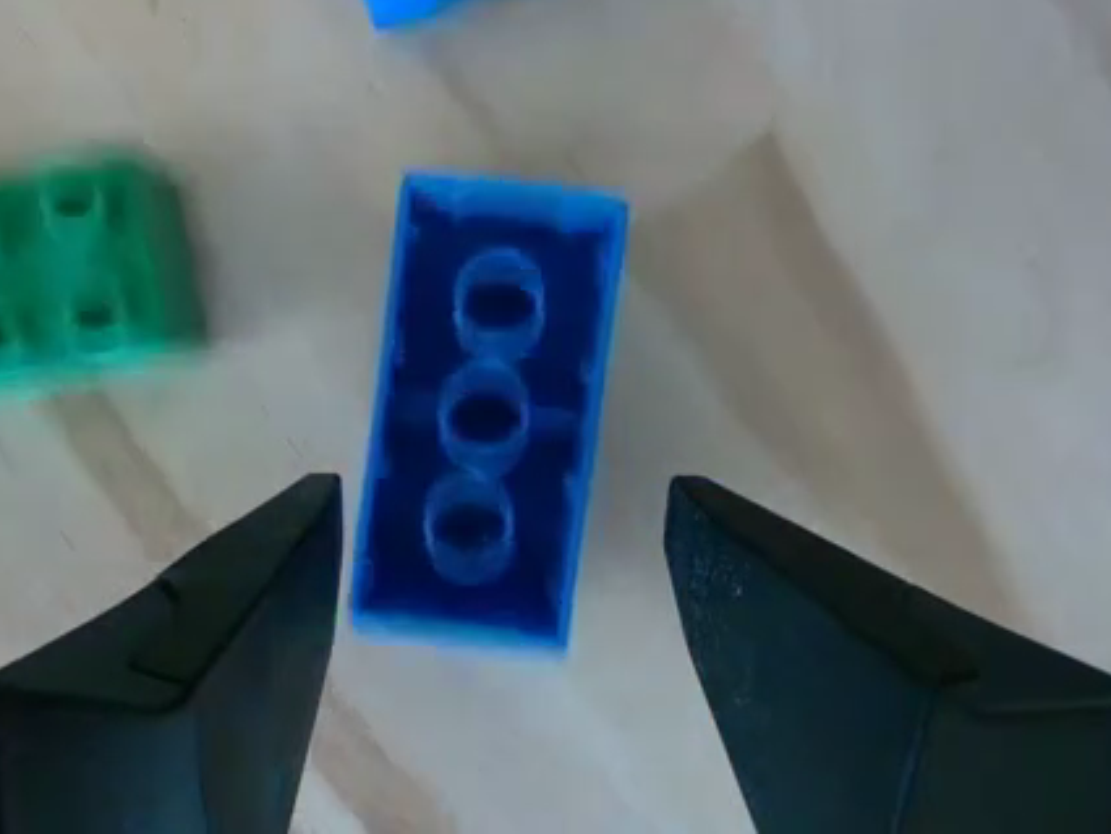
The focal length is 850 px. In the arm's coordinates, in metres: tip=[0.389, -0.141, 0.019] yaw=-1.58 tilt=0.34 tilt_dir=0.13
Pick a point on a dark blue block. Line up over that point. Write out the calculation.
Dark blue block: at (487, 448)
Going straight down, the gripper lands at: (518, 508)
Gap right in the picture ≈ -0.004 m
Gap up in the picture ≈ 0.009 m
Picture right, in the arm's axes = (cos(yaw), sin(yaw)) = (cos(-1.58), sin(-1.58)) = (-0.009, -1.000)
Picture up, in the arm's axes = (-sin(yaw), cos(yaw)) = (1.000, -0.009)
Move = gap right × picture right + gap up × picture up = -0.004 × (-0.009, -1.000) + 0.009 × (1.000, -0.009) = (0.009, 0.004) m
New position = tip + move = (0.389, -0.141) + (0.009, 0.004) = (0.398, -0.137) m
Distance to move = √(0.009² + 0.004²) = 0.010 m
Lined up to begin with (within 0.02 m)? 0.010 < 0.02, so yes
